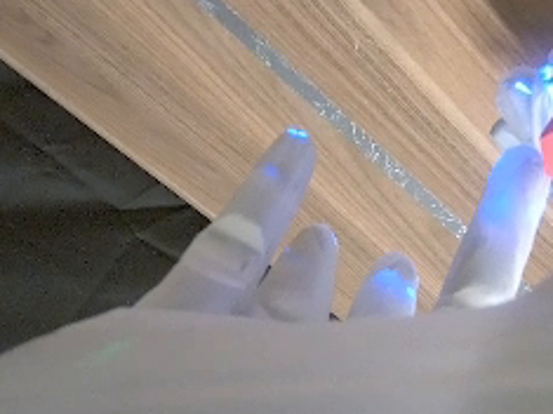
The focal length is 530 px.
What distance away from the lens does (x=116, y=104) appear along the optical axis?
55.3cm

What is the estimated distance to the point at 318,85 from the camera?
1.330 ft

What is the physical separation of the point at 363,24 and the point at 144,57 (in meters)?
0.21

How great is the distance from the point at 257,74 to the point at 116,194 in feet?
0.78

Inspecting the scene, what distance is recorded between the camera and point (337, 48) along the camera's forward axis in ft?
1.22

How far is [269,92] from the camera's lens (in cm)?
43.7

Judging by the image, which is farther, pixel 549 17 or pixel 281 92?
pixel 281 92

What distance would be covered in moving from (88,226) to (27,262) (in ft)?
0.20

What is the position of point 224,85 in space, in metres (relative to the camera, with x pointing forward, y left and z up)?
(0.457, 0.037, 0.088)

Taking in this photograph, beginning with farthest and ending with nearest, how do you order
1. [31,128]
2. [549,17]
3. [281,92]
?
[31,128] > [281,92] > [549,17]

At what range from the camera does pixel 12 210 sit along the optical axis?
1.828 feet

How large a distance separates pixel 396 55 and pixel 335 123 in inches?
3.29

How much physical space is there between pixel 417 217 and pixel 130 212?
0.31m

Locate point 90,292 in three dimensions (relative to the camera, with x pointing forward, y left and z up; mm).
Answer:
(558, 178, -82)

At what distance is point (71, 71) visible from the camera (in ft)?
1.80

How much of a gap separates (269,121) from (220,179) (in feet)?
0.39

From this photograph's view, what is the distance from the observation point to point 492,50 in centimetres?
31.4

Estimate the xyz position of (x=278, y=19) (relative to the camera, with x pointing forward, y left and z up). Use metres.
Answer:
(0.384, -0.006, 0.116)

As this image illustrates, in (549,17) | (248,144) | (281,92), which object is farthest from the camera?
(248,144)

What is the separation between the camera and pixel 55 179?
0.58 m

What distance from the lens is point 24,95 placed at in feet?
1.94

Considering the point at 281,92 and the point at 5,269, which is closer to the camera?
the point at 281,92
